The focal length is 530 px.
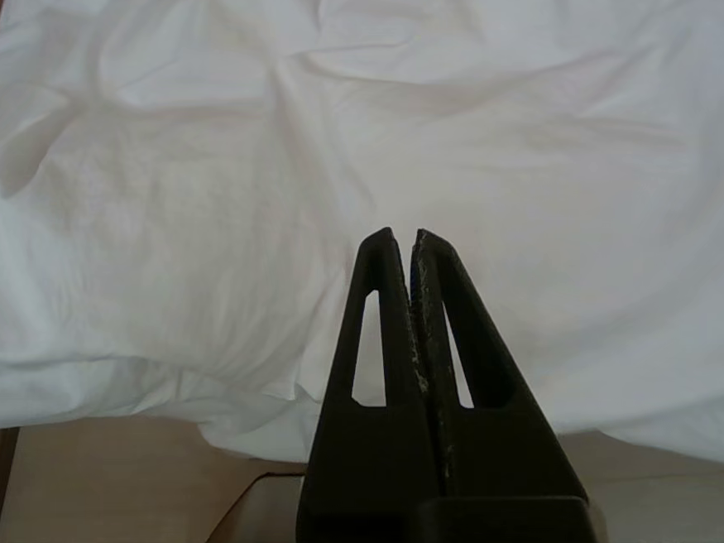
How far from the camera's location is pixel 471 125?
0.35 meters

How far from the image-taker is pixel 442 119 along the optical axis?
0.36 metres

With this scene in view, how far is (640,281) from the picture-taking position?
0.968ft

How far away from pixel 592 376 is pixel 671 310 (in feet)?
0.18

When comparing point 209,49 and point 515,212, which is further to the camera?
point 209,49

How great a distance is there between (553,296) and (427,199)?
0.321 feet

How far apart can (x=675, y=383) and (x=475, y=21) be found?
0.892 feet

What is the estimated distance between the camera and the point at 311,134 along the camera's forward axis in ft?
1.27

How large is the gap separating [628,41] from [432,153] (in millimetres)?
139

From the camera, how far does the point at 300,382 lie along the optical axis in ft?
1.20

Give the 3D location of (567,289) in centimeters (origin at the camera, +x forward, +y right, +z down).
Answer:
(30.4, 11.7, 1.0)

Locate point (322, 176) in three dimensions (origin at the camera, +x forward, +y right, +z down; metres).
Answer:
(0.374, -0.028, -0.066)

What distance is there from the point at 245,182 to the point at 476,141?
0.550 feet

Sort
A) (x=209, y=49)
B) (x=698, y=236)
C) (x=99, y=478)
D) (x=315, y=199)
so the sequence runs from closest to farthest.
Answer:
(x=698, y=236) < (x=315, y=199) < (x=209, y=49) < (x=99, y=478)

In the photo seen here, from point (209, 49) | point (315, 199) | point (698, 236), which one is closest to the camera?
point (698, 236)

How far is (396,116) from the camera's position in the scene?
370 millimetres

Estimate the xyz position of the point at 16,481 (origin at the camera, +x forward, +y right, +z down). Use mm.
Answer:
(1259, -810, 491)

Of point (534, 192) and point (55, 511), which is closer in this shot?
point (534, 192)

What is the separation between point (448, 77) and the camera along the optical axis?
36.7cm

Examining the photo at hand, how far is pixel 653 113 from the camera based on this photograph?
30.9 cm

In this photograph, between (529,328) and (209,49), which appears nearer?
(529,328)

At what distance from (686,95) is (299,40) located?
0.29m

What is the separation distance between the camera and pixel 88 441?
1.21m
